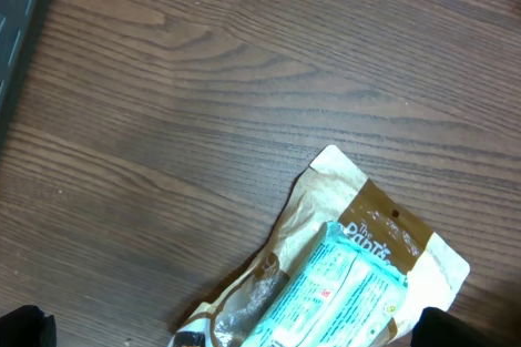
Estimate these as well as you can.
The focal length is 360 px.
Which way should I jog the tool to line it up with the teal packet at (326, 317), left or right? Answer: Right.
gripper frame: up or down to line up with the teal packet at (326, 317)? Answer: Down.
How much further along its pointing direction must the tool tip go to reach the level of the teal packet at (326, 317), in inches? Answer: 4.7in.
